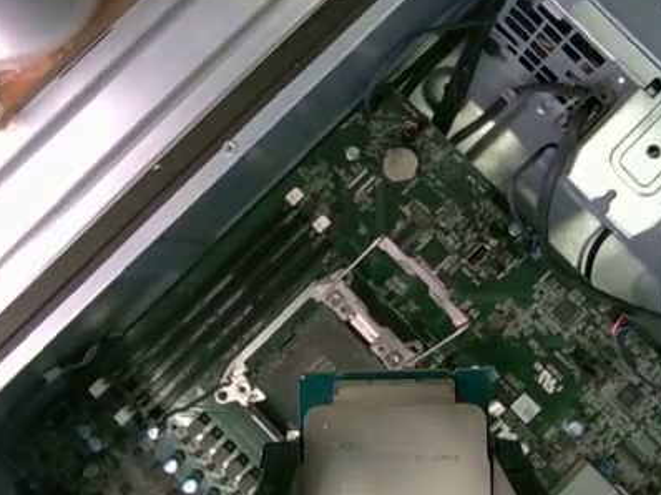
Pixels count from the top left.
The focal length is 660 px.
> Give the depth of the point at x=145, y=254 relative to the camera. (Unit: millimetres)
234mm.
> Give the depth of the socket at x=331, y=336 relative to the camera. (Unit: millimetres)
369mm.
> Give the depth of the cpu at x=394, y=492 relative to the camera. (Unit: millimetres)
153mm.
> Give the depth of the point at x=477, y=173 relative to the camera. (Unit: millimetres)
370mm.
> Give the depth of the point at x=231, y=309 relative to the camera. (Unit: millimetres)
373mm.
> Give the depth of the point at x=215, y=489 relative to the camera. (Unit: millimetres)
372mm.
> Which object, the point at x=577, y=142 or the point at x=146, y=10, has more distance to the camera?
The point at x=146, y=10.
